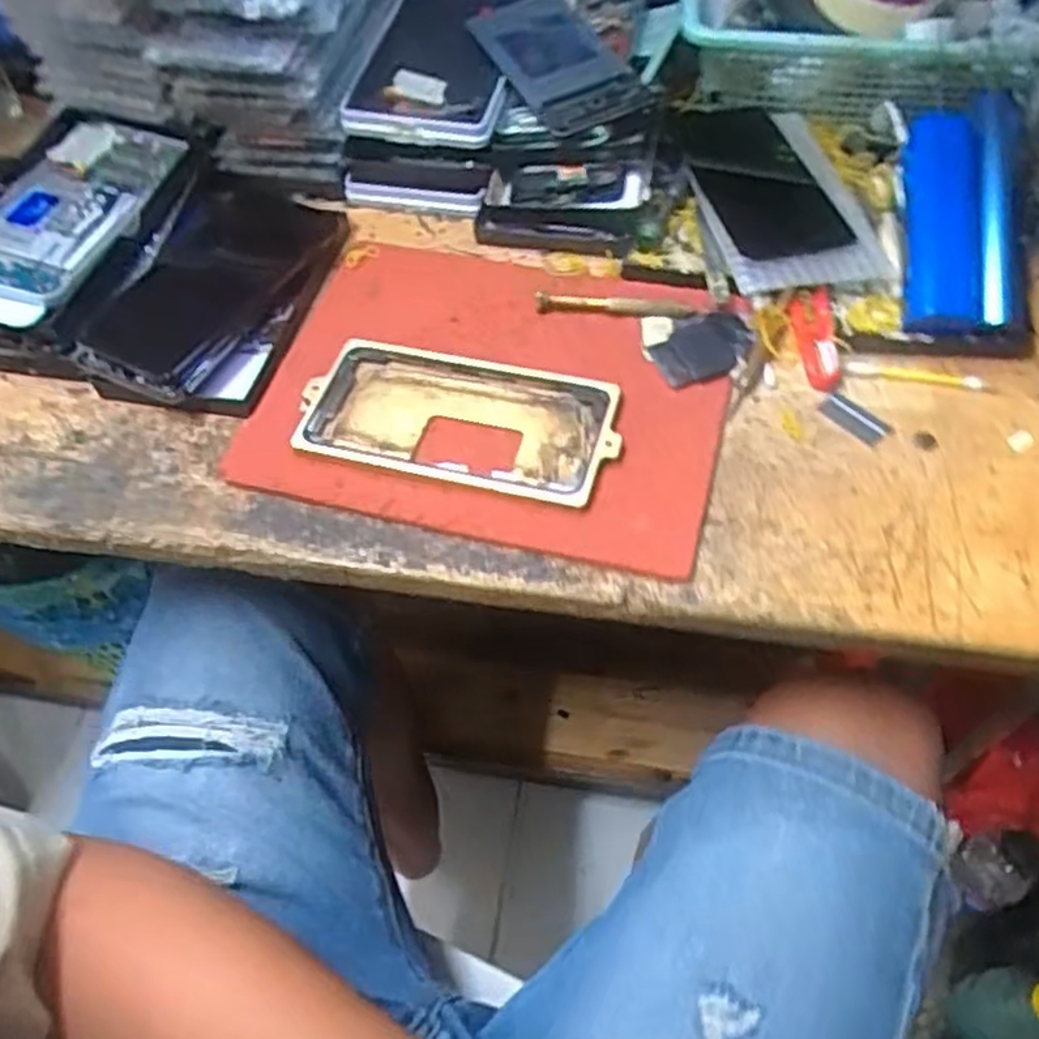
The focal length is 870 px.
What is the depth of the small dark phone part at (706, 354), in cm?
50.3
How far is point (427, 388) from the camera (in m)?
0.471
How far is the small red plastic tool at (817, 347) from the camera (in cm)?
49.5
